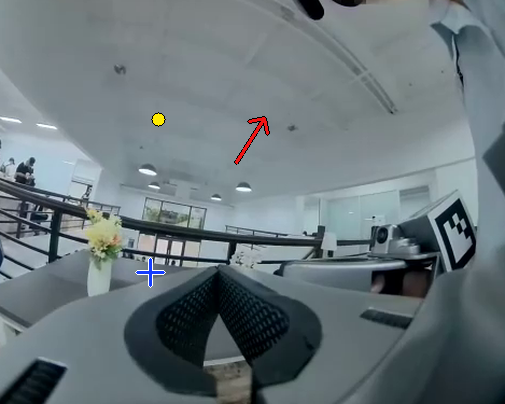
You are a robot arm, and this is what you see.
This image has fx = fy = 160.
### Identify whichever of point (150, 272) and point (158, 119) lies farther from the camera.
point (158, 119)

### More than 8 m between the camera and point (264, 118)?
no

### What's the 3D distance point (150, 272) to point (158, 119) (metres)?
3.94 m

